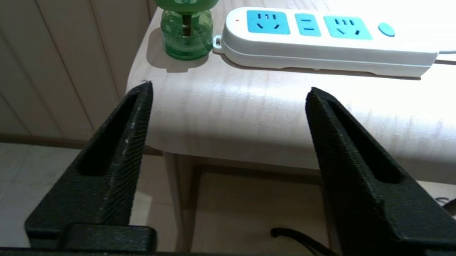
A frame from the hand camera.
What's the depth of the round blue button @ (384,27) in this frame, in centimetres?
Roughly 23.4 centimetres

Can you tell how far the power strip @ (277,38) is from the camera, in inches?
Roughly 8.8 inches

